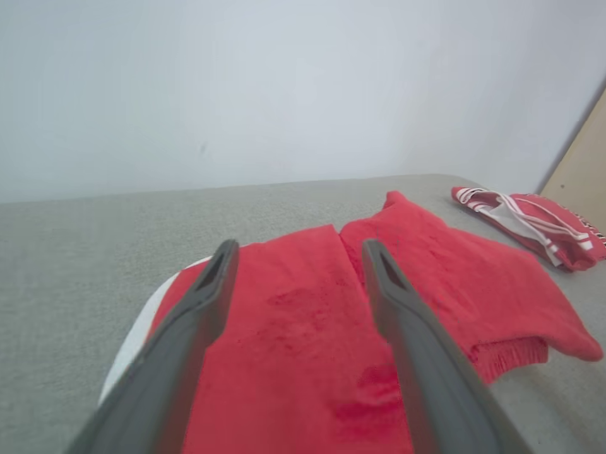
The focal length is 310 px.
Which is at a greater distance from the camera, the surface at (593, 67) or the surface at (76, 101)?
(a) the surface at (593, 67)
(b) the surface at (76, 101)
(a)

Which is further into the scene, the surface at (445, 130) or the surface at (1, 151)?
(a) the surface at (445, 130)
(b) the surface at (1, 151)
(a)

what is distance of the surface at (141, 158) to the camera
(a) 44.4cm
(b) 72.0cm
(a)

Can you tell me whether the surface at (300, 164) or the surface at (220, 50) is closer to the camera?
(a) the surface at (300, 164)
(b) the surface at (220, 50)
(b)

